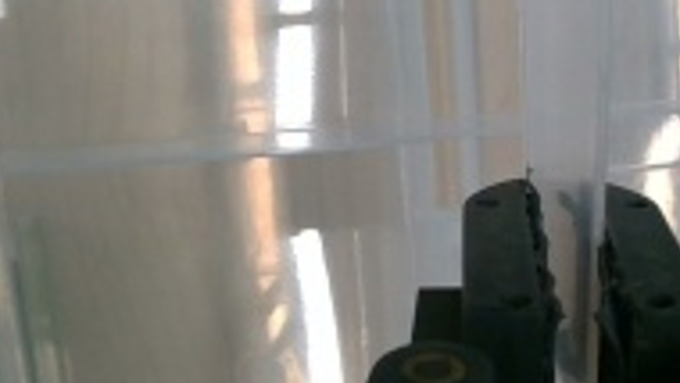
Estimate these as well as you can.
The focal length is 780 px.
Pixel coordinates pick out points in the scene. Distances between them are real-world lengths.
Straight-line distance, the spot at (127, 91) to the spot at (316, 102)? About 5.9 cm.
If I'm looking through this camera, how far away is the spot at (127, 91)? About 25.8 cm.
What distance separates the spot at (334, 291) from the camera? About 27.7 cm.
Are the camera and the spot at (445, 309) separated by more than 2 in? Yep.
